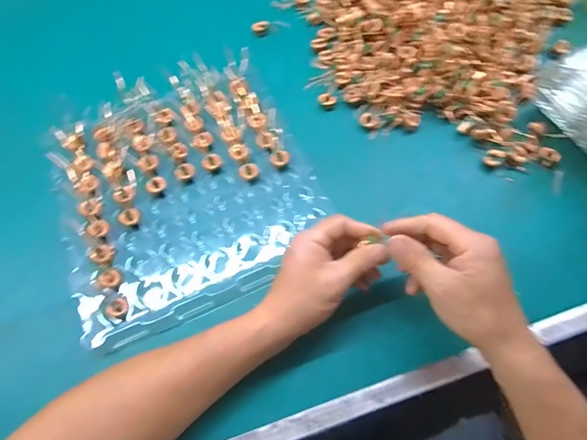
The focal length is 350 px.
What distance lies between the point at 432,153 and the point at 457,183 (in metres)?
0.05

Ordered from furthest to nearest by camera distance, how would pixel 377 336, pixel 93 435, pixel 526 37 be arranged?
pixel 526 37 > pixel 377 336 > pixel 93 435

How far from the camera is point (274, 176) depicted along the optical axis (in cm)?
42.4

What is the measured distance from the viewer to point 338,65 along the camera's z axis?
1.586ft

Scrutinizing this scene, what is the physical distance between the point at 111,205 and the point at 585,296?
0.52 m

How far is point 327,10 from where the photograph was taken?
51.1 centimetres

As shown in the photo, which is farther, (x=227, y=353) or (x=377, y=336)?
(x=377, y=336)

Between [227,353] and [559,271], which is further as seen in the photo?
[559,271]

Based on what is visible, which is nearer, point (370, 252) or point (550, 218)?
point (370, 252)

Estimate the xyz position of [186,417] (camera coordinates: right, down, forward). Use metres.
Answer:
(-0.091, 0.168, 0.296)

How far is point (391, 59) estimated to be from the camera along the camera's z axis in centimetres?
45.7

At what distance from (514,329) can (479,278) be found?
1.68 inches

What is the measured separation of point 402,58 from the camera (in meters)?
0.47

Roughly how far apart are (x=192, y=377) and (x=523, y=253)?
358 mm

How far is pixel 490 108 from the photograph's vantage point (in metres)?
0.43

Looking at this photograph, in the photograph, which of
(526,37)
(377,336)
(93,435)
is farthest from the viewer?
(526,37)

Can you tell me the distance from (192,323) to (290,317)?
12.4 centimetres

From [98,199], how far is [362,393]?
0.35 m

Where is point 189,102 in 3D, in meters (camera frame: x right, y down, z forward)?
(-0.135, -0.153, 0.452)

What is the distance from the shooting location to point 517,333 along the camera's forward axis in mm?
255

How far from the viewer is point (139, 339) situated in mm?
356

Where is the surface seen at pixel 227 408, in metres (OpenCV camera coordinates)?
(-0.064, 0.183, 0.338)

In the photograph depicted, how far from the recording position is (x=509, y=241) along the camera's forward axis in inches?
15.28
